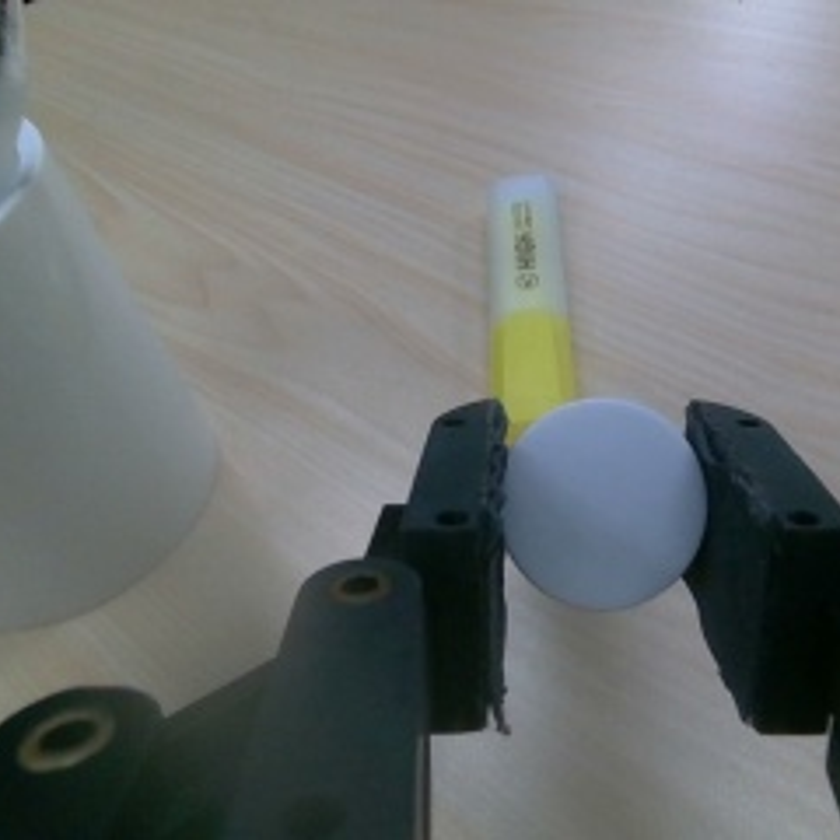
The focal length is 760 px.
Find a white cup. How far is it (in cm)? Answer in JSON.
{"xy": [5, 453], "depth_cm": 15.5}
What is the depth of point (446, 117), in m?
0.34
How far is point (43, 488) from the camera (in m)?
0.17
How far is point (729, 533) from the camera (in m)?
0.09
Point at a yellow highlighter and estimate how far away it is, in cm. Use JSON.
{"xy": [530, 302], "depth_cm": 23.1}
